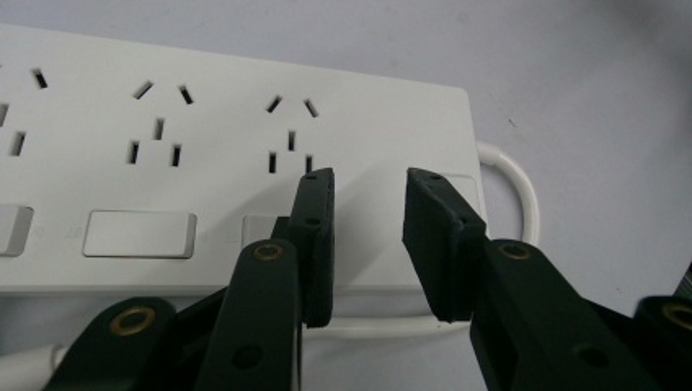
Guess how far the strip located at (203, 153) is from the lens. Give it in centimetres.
12cm.
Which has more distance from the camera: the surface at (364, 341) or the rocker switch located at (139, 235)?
The surface at (364, 341).
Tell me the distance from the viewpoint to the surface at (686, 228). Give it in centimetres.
19cm.
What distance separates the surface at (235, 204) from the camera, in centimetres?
11cm.
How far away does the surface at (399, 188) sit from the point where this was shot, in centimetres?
13cm.
